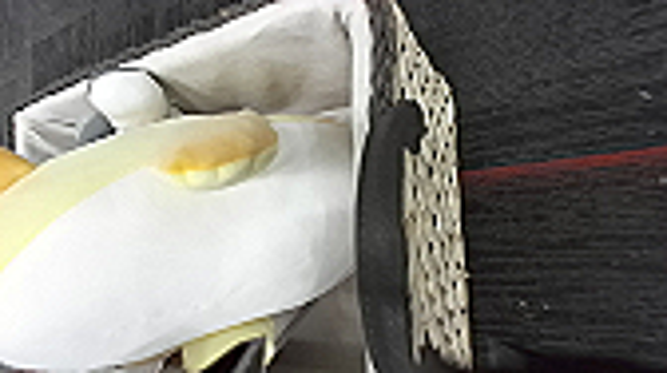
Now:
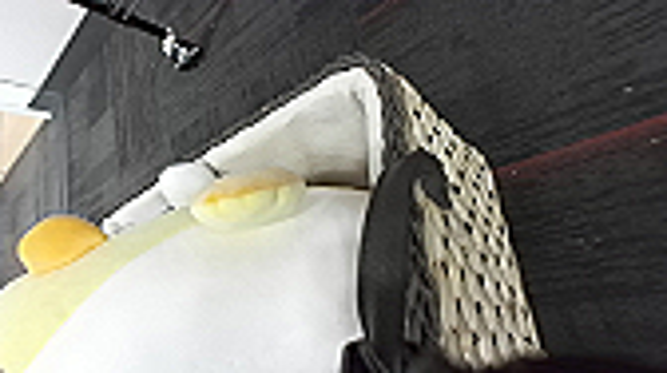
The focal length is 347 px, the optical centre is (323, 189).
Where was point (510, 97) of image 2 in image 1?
[475, 72]
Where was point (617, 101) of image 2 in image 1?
[624, 110]
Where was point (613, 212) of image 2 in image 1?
[577, 272]
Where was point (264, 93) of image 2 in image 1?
[156, 2]
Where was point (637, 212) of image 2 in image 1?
[610, 280]
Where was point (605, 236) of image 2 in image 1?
[555, 304]
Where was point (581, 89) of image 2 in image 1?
[577, 81]
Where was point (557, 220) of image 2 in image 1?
[499, 266]
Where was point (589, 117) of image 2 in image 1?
[578, 125]
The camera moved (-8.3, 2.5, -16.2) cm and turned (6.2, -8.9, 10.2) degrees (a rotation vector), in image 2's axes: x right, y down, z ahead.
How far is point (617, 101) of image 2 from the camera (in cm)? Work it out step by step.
Same point in image 1: (624, 110)
Lens distortion: small
Corrected for the turn = (624, 110) rotated by (-6.2, 8.9, -10.2) degrees = (703, 75)
Parallax in x = 703 − 617 = 86 px
Pixels from centre = 703 − 323 = 380 px
Depth = (focal length × move right − pixels from centre × move ahead) ÷ parallax = (347 × (-8.3) − 380 × (-16.2)) ÷ 86 = (-2880.1 − (-6156)) ÷ 86 = 3275.9 ÷ 86 = 38.1 cm
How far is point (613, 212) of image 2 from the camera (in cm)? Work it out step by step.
Same point in image 1: (577, 272)
Lens distortion: small
Corrected for the turn = (577, 272) rotated by (-6.2, 8.9, -10.2) degrees = (697, 268)
Parallax in x = 697 − 613 = 84 px
Pixels from centre = 697 − 323 = 374 px
Depth = (focal length × move right − pixels from centre × move ahead) ÷ parallax = (347 × (-8.3) − 374 × (-16.2)) ÷ 84 = (-2880.1 − (-6058.8)) ÷ 84 = 3178.7 ÷ 84 = 37.8 cm
